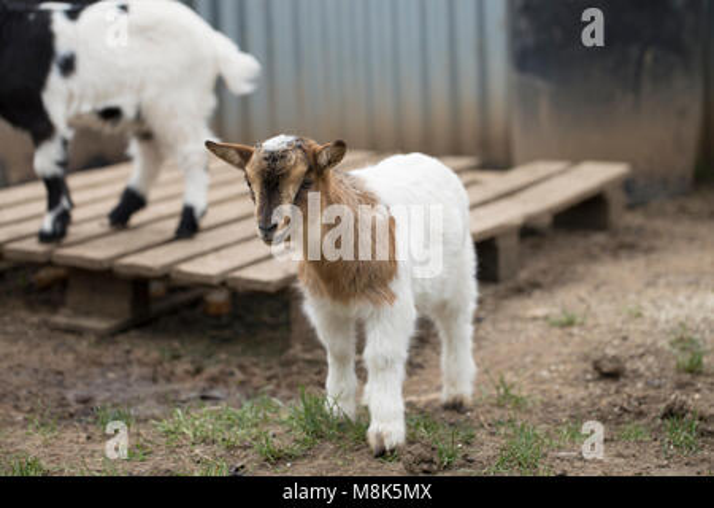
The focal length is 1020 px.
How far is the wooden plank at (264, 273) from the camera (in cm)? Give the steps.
Opposite edges: (229, 287), (295, 265)
Physical span ~ 32.8 cm
Span in the image = sqrt((295 - 229)**2 + (287 - 265)**2) = 70 px
Depth = focal length * physical span / span in the image = 1020 * 32.8 / 70 = 477.9 cm
